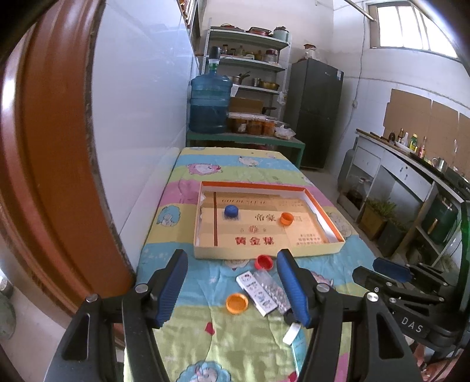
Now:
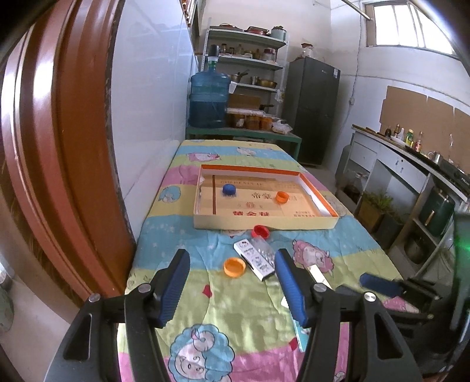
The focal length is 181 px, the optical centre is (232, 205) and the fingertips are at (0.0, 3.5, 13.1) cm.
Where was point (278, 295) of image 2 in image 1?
[280, 330]
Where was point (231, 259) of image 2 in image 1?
[234, 295]
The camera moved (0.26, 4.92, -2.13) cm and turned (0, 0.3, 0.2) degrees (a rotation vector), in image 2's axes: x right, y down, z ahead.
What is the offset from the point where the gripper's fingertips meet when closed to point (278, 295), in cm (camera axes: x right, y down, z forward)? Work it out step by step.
In image 1: (280, 330)
Lens distortion: too large to triangulate
Depth by eye ≈ 22.0 cm
Right of the camera ≈ 6.3 cm
Down from the camera ≈ 12.3 cm
Offset = (right, down, depth) − fingertips = (6.3, 12.3, 22.0) − (0.0, 3.5, 13.1) = (6.3, 8.8, 8.9) cm
Between the fingers? no
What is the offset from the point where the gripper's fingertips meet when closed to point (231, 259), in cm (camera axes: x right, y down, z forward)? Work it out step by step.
In image 1: (234, 295)
Lens distortion: too large to triangulate
Depth by eye ≈ 25.6 cm
Right of the camera ≈ -0.1 cm
Down from the camera ≈ 7.9 cm
Offset = (right, down, depth) − fingertips = (-0.1, 7.9, 25.6) − (0.0, 3.5, 13.1) = (-0.1, 4.4, 12.5) cm
Between the fingers? no
